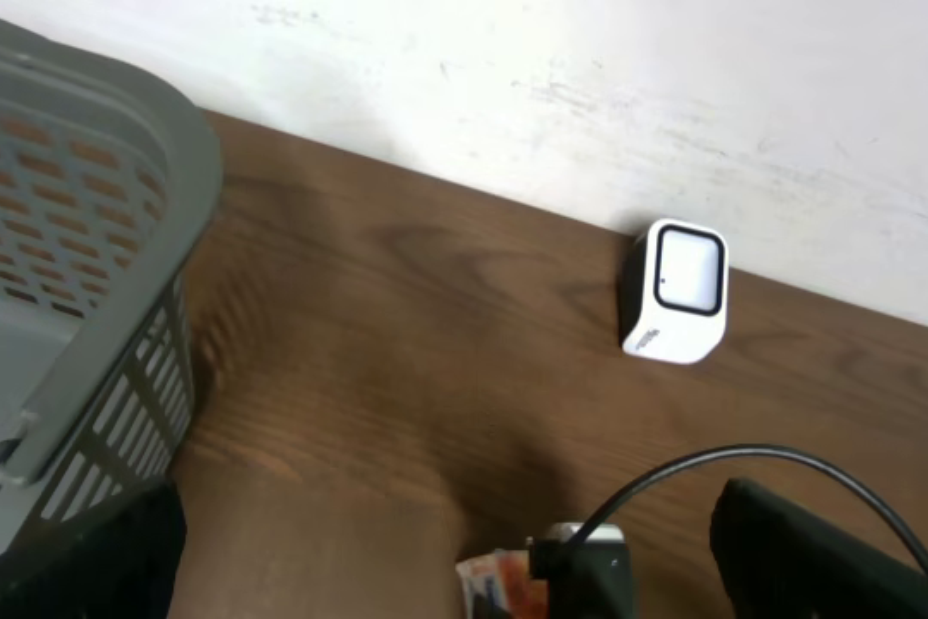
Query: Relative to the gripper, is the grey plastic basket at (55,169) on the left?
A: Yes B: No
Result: A
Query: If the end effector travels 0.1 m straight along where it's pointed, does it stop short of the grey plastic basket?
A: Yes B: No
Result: A
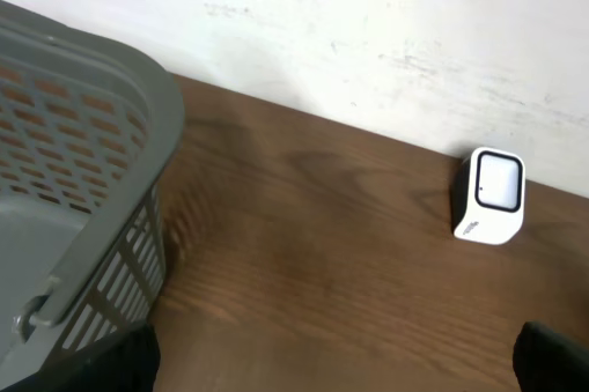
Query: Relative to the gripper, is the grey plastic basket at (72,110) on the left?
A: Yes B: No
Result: A
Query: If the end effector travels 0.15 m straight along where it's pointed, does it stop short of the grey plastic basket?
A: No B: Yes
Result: B
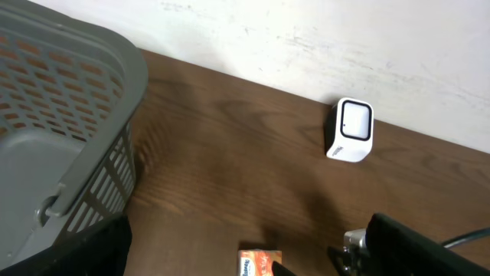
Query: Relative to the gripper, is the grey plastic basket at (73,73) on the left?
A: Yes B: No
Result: A
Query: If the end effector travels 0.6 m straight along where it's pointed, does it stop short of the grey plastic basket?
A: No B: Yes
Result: A
